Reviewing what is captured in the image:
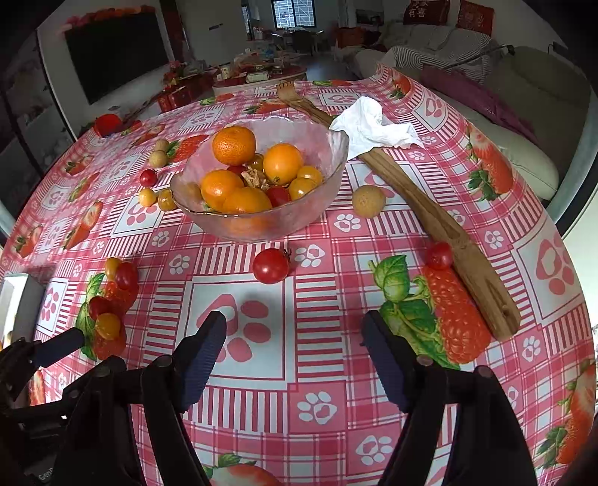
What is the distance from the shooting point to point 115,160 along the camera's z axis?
319 mm

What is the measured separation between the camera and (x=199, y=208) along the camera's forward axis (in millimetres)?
151

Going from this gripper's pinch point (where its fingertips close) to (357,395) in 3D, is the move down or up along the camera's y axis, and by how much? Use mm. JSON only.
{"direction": "down", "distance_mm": 36}

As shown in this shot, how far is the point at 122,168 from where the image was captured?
281 millimetres

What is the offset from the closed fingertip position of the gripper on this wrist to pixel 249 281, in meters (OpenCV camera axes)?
(-0.029, -0.020, 0.017)

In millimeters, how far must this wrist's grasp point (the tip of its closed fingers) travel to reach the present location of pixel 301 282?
24

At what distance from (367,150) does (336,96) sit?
0.217 metres

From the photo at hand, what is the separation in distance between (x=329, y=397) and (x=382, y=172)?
179 millimetres

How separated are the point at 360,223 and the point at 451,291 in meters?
0.082

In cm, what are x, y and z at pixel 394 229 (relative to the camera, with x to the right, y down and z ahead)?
(7.5, -1.9, 15.7)

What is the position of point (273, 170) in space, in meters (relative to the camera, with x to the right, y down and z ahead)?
(-0.015, -0.066, 0.171)

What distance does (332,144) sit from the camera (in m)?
0.159

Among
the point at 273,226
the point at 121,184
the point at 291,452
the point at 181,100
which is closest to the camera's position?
the point at 291,452

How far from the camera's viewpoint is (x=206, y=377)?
81mm

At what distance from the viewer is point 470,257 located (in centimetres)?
12.5

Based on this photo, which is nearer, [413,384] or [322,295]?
[413,384]

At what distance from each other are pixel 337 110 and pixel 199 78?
11.552 feet

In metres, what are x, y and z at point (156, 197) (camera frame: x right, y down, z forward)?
(-0.148, -0.063, 0.212)

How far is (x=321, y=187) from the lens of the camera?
4.76 inches

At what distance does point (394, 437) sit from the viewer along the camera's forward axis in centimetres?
8.3

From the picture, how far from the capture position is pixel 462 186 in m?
0.170

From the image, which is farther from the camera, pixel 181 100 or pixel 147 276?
pixel 181 100

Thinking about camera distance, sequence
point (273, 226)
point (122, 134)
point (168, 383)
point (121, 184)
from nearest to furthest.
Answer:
point (168, 383) < point (273, 226) < point (121, 184) < point (122, 134)

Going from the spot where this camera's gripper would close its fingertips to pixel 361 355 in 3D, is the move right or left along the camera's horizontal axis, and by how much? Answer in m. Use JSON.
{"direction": "right", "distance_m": 0.036}

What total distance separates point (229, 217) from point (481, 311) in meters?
0.165
